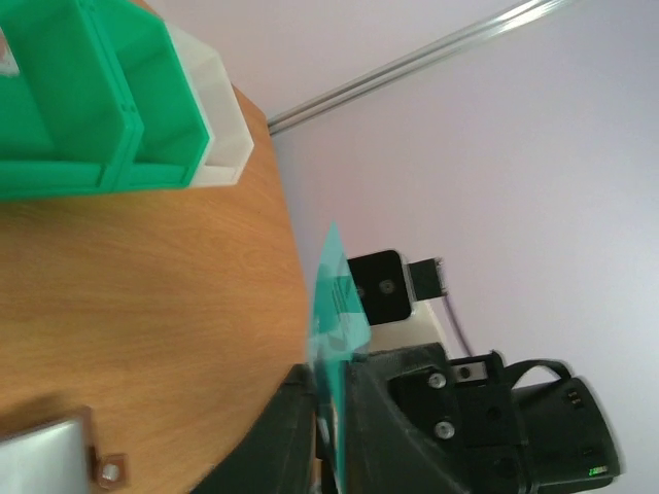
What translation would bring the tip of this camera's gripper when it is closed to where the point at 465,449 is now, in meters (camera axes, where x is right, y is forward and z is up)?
(0.060, 0.080, -0.056)

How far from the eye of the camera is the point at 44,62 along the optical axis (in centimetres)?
33.4

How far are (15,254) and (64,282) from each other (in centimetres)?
4.0

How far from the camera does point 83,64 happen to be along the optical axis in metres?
0.326

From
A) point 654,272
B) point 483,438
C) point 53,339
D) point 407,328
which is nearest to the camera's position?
point 483,438

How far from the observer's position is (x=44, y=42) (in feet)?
1.090

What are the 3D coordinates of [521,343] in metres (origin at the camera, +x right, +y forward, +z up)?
(0.329, 0.675, -0.168)

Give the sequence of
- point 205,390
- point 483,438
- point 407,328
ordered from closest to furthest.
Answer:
point 483,438, point 407,328, point 205,390

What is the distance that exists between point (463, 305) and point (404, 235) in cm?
16.9

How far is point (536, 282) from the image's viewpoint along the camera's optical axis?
68.3cm

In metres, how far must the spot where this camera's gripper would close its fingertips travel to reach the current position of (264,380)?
0.476

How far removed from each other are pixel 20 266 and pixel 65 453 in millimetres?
137

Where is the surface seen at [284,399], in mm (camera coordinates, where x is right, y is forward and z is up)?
(-8, 73, -28)

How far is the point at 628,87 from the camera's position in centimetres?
68.0

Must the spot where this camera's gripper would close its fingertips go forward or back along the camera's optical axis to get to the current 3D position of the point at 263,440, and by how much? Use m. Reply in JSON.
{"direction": "back", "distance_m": 0.036}

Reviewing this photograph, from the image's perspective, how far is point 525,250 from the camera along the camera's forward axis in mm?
697

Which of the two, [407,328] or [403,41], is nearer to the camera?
[407,328]

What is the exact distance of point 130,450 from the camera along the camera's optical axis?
0.323 metres

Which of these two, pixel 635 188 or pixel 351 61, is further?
pixel 351 61

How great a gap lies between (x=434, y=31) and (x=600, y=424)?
0.745 metres

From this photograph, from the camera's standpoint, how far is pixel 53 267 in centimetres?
31.3

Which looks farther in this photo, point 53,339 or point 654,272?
point 654,272

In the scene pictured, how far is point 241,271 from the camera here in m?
0.579

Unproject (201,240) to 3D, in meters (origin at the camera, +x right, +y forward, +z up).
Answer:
(-0.158, 0.511, 0.005)

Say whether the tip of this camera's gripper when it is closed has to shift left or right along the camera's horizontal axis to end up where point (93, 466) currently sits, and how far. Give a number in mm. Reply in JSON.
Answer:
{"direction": "left", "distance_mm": 146}

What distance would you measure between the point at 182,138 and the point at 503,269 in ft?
1.835

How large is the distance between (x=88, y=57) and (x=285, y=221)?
1.640ft
